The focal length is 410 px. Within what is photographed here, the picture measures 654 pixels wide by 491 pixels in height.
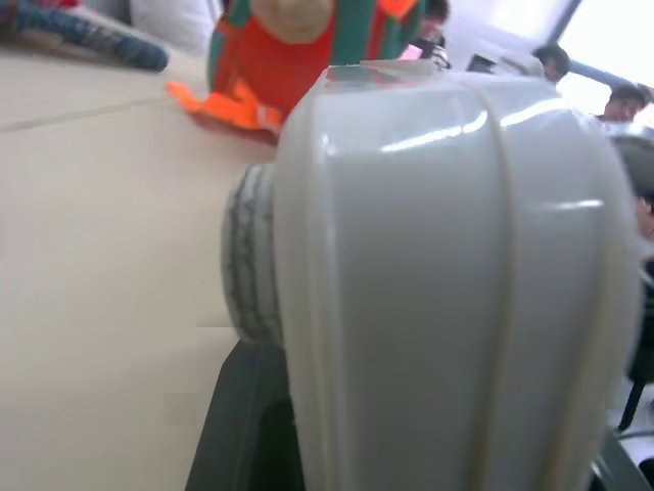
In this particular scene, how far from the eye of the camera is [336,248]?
51 mm

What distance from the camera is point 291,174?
55 mm

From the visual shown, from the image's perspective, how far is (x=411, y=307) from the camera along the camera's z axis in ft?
0.167

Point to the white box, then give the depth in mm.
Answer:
(449,277), 51 mm

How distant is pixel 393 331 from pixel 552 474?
3.0 centimetres

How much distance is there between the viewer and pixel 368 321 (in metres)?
0.051

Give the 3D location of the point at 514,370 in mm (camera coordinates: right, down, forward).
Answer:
(24, 16, 52)

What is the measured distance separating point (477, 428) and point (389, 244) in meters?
0.027

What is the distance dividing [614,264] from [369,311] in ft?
0.103

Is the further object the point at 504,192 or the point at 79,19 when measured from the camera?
the point at 79,19

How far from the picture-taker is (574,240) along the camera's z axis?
5.0 cm

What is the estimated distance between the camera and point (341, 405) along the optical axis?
5.2 cm

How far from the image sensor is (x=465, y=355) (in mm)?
52

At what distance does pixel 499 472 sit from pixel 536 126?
4.7cm

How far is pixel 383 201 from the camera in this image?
5.2 centimetres

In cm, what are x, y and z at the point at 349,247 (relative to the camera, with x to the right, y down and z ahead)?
(0.3, 0.0, 5.1)

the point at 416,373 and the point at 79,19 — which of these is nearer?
the point at 416,373
